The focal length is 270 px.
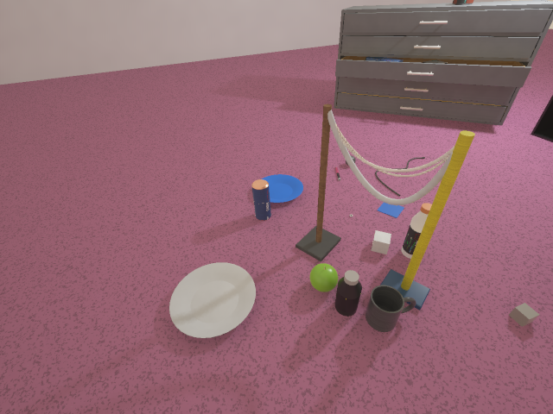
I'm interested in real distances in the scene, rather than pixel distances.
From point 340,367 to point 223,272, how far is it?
358mm

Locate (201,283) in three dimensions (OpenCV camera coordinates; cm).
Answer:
(-19.6, 20.0, 71.9)

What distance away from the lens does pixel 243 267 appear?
2.498 ft

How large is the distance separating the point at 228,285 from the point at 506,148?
4.350ft

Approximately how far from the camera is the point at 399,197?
3.203 ft

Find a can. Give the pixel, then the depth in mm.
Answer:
[261,199], 852 mm

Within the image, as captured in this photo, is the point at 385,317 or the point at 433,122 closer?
the point at 385,317

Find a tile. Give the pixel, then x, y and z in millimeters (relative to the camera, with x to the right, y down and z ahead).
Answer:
(390, 210), at (384, 10, 920)

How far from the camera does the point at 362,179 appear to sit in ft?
1.942

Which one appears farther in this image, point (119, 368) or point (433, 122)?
point (433, 122)

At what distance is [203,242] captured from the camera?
845 mm

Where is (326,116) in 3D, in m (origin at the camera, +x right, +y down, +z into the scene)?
(0.103, -0.189, 0.568)

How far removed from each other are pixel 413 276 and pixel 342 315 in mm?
186

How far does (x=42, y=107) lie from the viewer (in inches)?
79.80

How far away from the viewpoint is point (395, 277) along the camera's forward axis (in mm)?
695

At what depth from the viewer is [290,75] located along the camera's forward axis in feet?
7.902

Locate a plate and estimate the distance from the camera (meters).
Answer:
(212,300), 0.680 meters

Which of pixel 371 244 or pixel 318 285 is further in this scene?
pixel 371 244

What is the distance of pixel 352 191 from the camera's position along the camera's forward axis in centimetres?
101.9

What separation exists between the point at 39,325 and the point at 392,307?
0.833 metres
